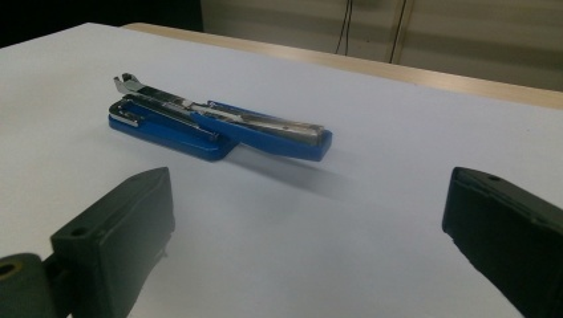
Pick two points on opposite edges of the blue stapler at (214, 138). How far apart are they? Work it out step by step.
Physical size ≈ 4.7 cm
Endpoints: (209, 159), (224, 104)
Size in the image = √((224 − 209)² + (159 − 104)²) = 57 px
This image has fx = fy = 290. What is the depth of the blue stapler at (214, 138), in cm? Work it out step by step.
Distance from the camera = focal length × physical size / size in the image = 290 × 4.7 / 57 = 23.9 cm
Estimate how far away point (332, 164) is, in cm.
22.9
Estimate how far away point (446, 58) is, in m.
1.289
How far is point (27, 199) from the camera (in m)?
0.205
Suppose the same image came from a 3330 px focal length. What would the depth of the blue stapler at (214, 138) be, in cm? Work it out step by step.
Distance from the camera = focal length × physical size / size in the image = 3330 × 4.7 / 57 = 274.6 cm
